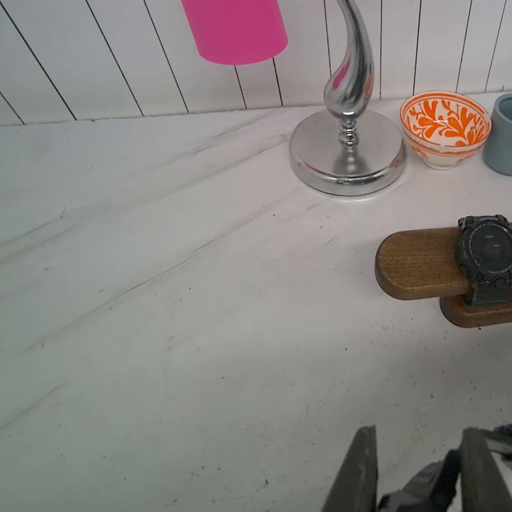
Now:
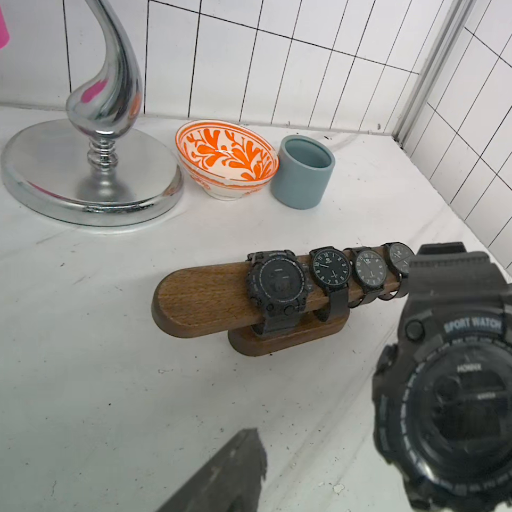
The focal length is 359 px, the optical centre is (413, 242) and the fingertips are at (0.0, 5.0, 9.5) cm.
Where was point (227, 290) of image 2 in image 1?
[438, 256]
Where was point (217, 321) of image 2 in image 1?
[428, 286]
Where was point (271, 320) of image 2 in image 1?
[480, 291]
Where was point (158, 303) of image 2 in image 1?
[379, 263]
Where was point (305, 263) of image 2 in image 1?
out of view
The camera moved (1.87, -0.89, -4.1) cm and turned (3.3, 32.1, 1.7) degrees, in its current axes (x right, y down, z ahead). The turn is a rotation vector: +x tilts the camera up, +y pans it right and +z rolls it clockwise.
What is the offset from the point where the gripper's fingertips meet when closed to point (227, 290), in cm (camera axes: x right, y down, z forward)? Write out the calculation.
In image 1: (438, 256)
Lens distortion: small
Without the rotation = (438, 256) rotated by (-3.3, -32.1, -1.7) degrees = (222, 283)
Disparity in y = 283 - 290 = -7 px, too small to triangulate
Depth by eye ≈ 28.8 cm
Right of the camera ≈ -15.0 cm
Down from the camera ≈ 3.7 cm
From the fingertips = (right, down, depth) - fingertips = (-15.0, 3.7, 28.8) - (0.0, 5.0, 9.5) = (-15.0, -1.3, 19.3) cm
Between the fingers? no
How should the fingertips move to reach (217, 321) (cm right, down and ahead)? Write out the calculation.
In image 1: (428, 286)
Lens distortion: small
Without the rotation = (428, 286) rotated by (-3.3, -32.1, -1.7) degrees = (209, 319)
Disparity in x = 209 - 217 = -8 px, too small to triangulate
Depth by eye ≈ 27.3 cm
Right of the camera ≈ -14.9 cm
Down from the camera ≈ 5.7 cm
From the fingertips = (right, down, depth) - fingertips = (-14.9, 5.7, 27.3) - (0.0, 5.0, 9.5) = (-14.9, 0.7, 17.8) cm
Between the fingers? no
